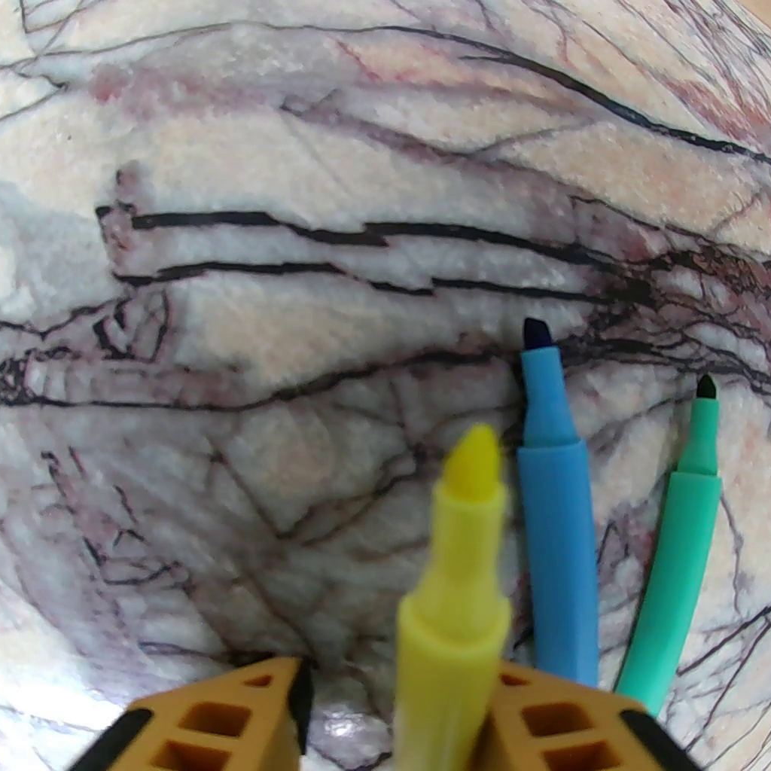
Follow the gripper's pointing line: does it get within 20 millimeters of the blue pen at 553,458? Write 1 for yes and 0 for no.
0
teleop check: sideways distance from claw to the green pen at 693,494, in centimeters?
7.3 centimeters to the right, approximately.
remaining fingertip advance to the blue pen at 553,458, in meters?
Looks like 0.021 meters.
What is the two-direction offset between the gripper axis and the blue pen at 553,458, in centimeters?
Move 3.0 centimeters to the right and 2.9 centimeters up.
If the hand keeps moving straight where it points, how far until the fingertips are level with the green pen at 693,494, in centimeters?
Around 2.5 centimeters to go.
